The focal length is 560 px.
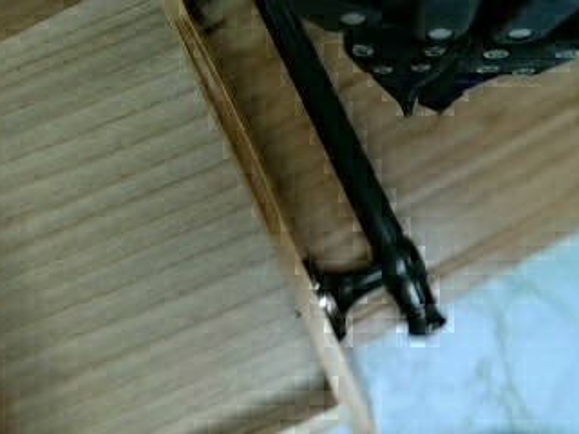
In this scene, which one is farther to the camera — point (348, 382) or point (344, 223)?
point (344, 223)

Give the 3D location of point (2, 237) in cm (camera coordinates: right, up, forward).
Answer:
(-21.0, -1.5, 42.0)

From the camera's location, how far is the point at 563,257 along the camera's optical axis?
1.267ft

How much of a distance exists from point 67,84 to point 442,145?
280 mm

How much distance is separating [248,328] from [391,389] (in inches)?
4.31

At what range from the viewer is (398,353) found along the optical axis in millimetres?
395

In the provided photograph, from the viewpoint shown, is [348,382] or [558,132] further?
[558,132]

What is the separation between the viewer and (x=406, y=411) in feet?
1.275

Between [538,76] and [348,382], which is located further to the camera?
[538,76]

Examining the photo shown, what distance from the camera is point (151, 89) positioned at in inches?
16.40

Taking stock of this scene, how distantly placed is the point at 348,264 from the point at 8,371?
255 mm

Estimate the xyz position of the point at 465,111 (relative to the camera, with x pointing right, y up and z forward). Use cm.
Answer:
(12.6, 7.6, 39.4)

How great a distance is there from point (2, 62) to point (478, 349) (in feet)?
1.346

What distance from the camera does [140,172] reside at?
41.2 centimetres

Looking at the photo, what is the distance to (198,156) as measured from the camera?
16.09 inches

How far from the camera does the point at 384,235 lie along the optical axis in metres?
0.331

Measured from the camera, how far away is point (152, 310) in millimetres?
402

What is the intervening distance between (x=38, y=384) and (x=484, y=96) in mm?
377

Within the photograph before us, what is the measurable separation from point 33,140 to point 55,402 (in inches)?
7.51

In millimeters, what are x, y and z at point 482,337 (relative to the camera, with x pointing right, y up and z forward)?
(135, -84, 389)

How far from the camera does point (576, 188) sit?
14.96 inches
